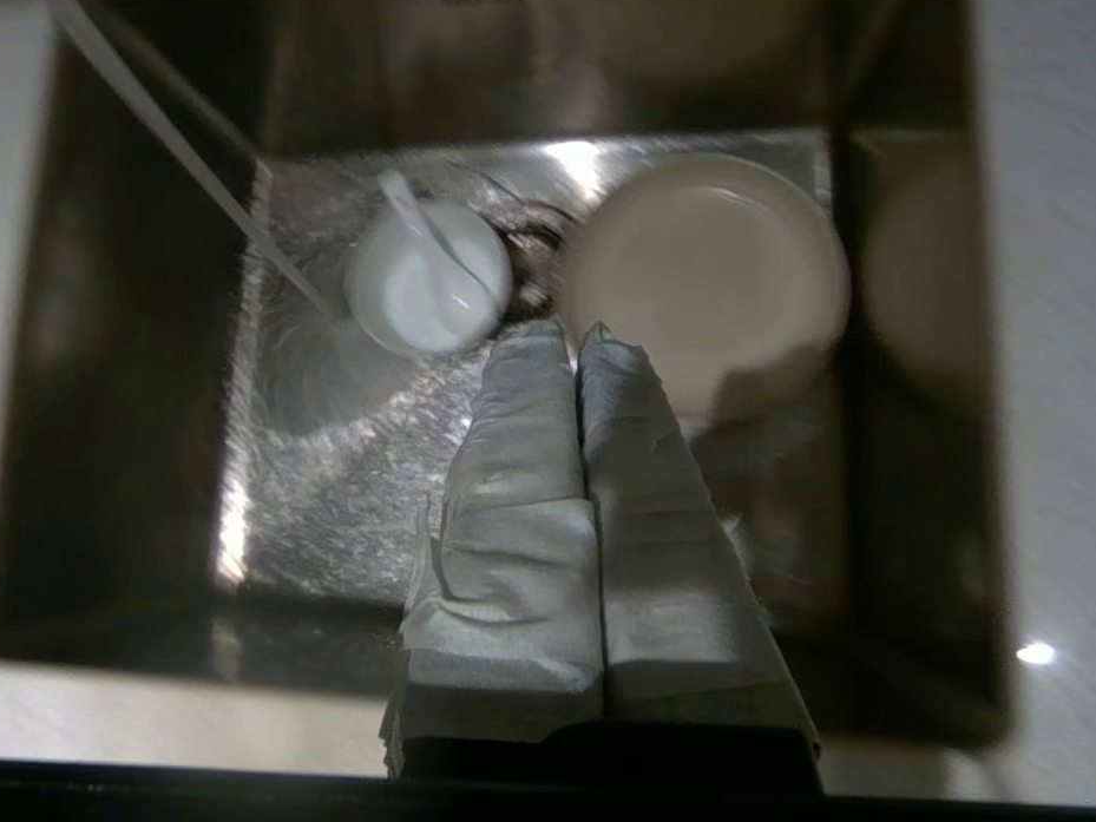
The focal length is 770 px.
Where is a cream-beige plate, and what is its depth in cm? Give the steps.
Position in the image: (703, 265)
Edges: (605, 202), (824, 366)
Size in the image = √((824 - 605)² + (366 - 202)²) = 274 px
Actual size ≈ 19.9 cm
Depth = focal length · actual size / size in the image = 770 · 19.9 / 274 = 55.9 cm
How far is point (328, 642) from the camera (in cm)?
47.9
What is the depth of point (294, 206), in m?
0.63
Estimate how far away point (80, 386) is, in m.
0.48
